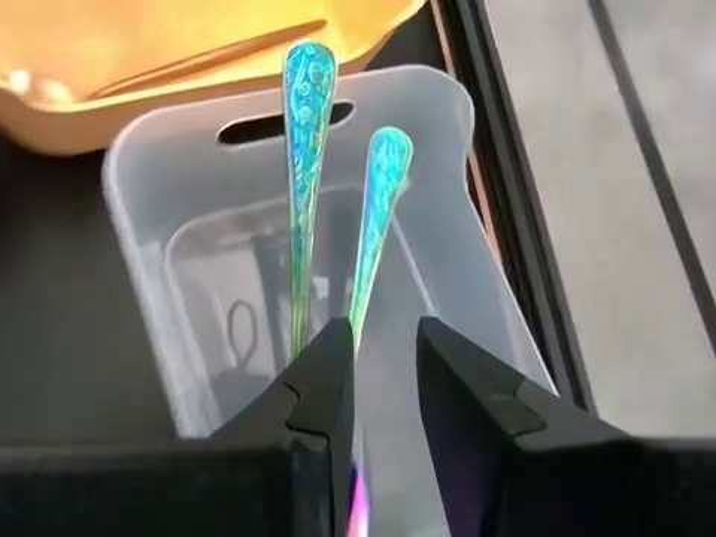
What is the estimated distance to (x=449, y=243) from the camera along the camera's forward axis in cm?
23.1

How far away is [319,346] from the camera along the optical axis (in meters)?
0.09

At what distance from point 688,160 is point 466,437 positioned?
186.3 centimetres

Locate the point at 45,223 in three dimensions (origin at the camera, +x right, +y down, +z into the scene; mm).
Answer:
(-142, -21, 212)

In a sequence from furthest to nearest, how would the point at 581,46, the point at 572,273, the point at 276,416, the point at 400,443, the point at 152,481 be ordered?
1. the point at 581,46
2. the point at 572,273
3. the point at 400,443
4. the point at 276,416
5. the point at 152,481

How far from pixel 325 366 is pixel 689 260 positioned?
1694 millimetres

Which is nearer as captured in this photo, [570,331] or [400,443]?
[400,443]

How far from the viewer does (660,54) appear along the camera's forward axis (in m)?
1.70

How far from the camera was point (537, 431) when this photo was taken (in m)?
0.06

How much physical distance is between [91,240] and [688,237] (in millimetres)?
1685

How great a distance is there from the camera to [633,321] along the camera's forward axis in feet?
4.39

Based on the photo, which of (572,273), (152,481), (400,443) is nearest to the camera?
(152,481)

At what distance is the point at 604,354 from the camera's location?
4.212ft

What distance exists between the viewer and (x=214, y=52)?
0.840ft

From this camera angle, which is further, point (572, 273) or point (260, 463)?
point (572, 273)

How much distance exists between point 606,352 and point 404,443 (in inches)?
48.30

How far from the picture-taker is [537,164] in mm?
1391

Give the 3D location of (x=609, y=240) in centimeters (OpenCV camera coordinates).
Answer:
(69.9, -7.7, 139.3)

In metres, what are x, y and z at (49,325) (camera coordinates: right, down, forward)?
(-0.133, 0.025, 0.201)

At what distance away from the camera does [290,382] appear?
0.07m

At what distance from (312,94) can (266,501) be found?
0.16m

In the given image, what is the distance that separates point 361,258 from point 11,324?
0.15 metres

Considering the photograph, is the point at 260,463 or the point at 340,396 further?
the point at 340,396
